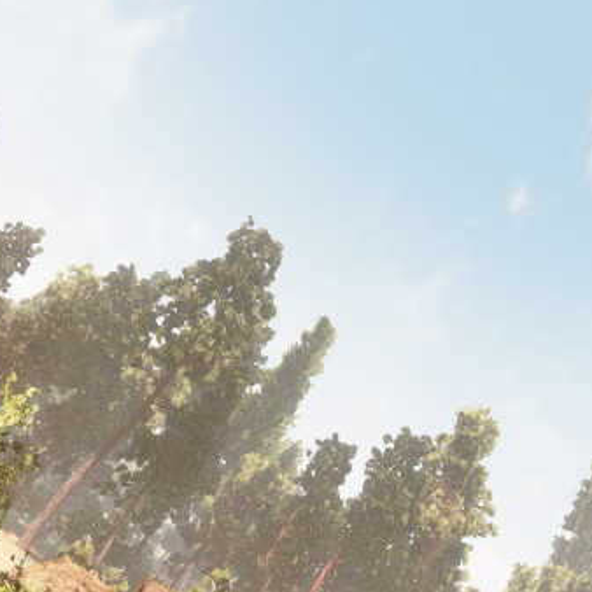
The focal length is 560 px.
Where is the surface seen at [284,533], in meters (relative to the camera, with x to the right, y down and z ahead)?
(-1.72, 33.75, 77.16)

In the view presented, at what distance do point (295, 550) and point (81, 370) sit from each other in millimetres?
39107

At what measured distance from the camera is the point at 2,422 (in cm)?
3967

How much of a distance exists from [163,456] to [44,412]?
17.8 meters

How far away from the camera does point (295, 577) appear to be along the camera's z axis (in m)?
75.0

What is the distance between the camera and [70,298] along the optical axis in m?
78.2

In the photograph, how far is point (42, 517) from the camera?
217 ft

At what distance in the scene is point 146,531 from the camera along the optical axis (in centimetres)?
7325

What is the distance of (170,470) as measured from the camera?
2894 inches

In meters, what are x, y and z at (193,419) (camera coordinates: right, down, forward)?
(-14.32, 17.41, 76.76)

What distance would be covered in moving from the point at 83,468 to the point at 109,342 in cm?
1768

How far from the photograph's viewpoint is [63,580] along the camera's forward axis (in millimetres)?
34324

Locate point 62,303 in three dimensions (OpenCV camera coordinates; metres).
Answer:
(-29.62, 1.29, 70.76)

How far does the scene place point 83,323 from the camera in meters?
78.3

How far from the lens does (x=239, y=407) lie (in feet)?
253
